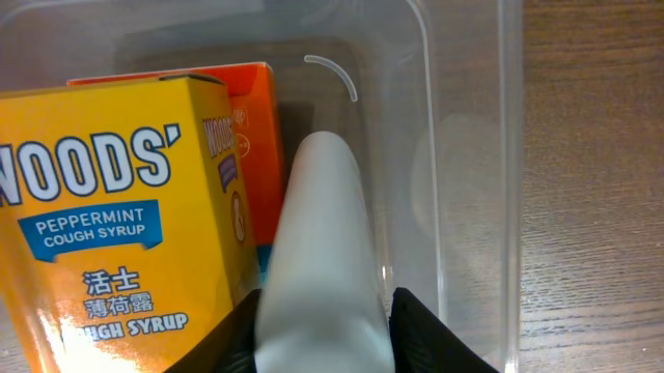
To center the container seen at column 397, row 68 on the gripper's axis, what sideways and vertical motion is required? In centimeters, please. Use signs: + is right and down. [+3, -5]
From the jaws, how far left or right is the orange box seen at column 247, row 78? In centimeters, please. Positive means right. -3
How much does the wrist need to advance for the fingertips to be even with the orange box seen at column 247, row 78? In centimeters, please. 5
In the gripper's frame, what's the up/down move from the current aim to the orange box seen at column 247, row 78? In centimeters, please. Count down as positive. -5
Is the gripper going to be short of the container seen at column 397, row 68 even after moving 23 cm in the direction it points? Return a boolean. false
